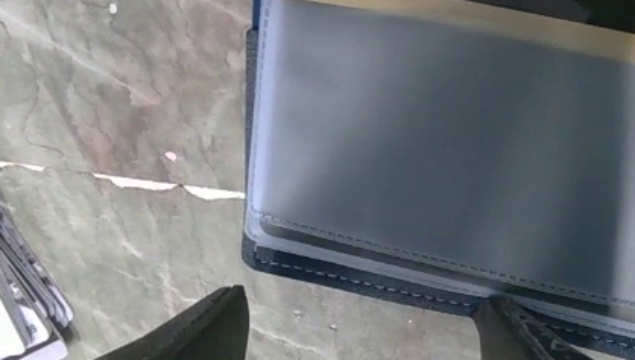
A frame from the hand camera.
**How far away from the viewer does pixel [129, 173] sit (cm)?**
approximately 17.6 centimeters

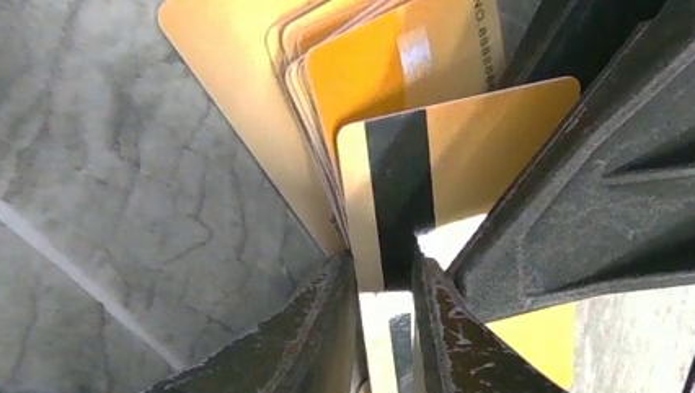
**How far away from the viewer does pixel [482, 49] sit (cm)?**
approximately 15.4 centimeters

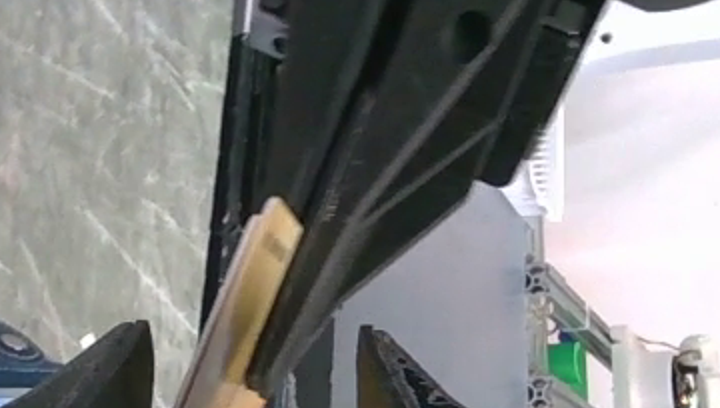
**How far away from the viewer does pixel [71, 101] sit (cm)?**
approximately 37.8 centimeters

